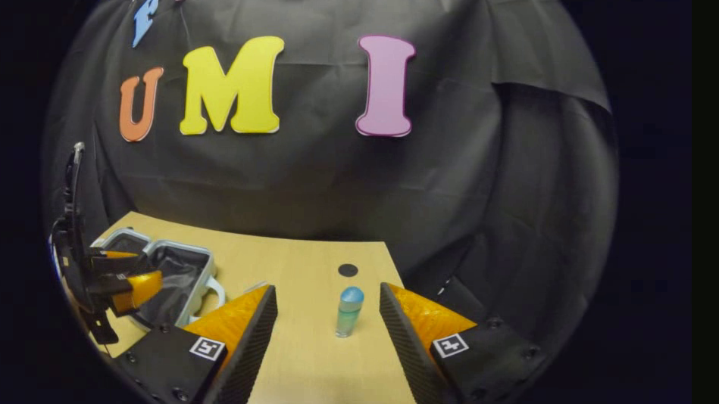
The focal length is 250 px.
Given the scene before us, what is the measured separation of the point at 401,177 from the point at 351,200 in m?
0.177

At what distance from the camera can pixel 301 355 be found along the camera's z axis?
1.317 ft

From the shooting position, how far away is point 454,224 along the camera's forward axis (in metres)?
0.885

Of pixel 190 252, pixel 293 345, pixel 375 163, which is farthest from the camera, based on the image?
pixel 375 163

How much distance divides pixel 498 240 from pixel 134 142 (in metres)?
1.451

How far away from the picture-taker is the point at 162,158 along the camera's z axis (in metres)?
0.681

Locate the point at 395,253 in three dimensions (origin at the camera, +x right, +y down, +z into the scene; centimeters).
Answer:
(13.7, 20.9, 88.8)

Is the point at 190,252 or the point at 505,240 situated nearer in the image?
the point at 190,252

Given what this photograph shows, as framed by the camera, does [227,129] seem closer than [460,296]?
Yes

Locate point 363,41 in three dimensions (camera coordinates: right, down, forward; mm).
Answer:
(30, -528, 584)

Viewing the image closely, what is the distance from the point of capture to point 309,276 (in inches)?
25.88

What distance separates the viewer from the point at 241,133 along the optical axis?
0.665 metres

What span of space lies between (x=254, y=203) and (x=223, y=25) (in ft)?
2.328

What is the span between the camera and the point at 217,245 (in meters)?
0.725

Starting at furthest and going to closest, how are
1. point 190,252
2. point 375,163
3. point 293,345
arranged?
point 375,163
point 190,252
point 293,345

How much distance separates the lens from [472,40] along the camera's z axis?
24.53 inches

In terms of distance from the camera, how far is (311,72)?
61.0cm

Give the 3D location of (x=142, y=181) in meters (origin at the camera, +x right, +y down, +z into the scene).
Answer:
(-0.856, -0.095, 0.705)

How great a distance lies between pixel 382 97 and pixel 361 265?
0.562 metres

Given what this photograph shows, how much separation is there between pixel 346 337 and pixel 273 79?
785 mm

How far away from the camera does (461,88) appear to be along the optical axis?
2.254 feet

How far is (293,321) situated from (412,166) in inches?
23.58

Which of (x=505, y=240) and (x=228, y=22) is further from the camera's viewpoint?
(x=505, y=240)
